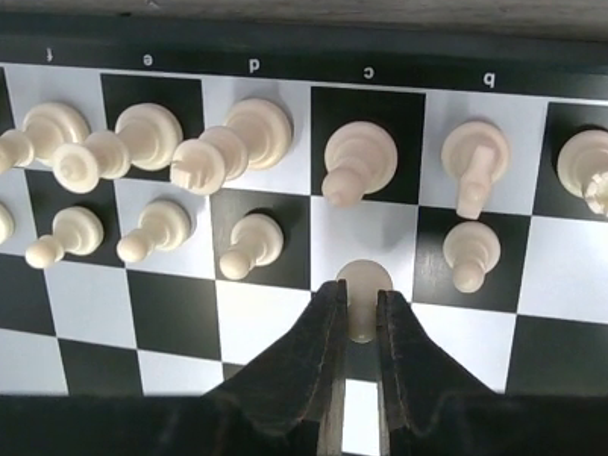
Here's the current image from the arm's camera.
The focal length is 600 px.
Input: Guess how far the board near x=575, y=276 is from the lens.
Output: The board near x=575, y=276 sits about 16.1 centimeters away.
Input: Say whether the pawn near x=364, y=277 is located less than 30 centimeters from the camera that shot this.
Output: yes
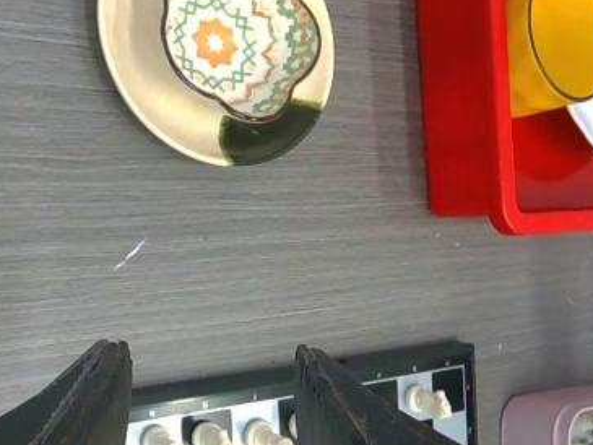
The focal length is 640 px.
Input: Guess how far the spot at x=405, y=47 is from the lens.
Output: The spot at x=405, y=47 sits about 47.3 centimeters away.
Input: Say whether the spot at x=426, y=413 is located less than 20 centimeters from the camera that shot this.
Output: no
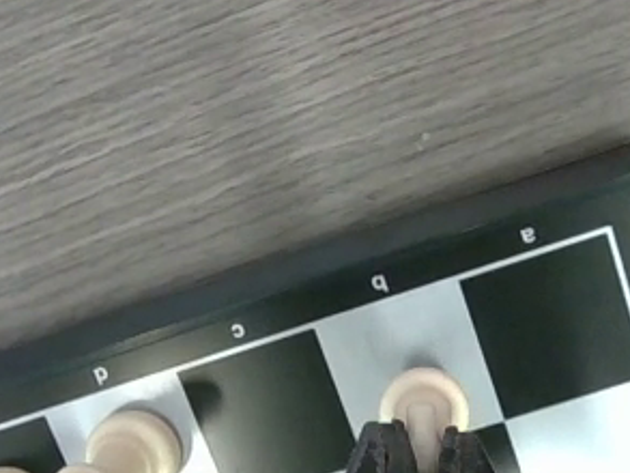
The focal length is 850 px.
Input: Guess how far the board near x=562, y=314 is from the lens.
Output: The board near x=562, y=314 sits about 16.8 centimeters away.
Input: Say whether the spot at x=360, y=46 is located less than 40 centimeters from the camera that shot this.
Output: yes
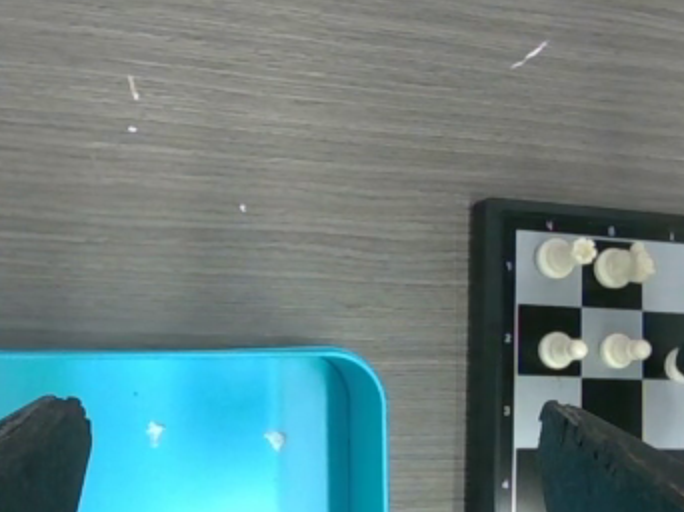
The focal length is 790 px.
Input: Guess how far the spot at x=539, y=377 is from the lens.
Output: The spot at x=539, y=377 sits about 34.3 centimeters away.
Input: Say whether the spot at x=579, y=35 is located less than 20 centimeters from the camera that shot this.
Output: no
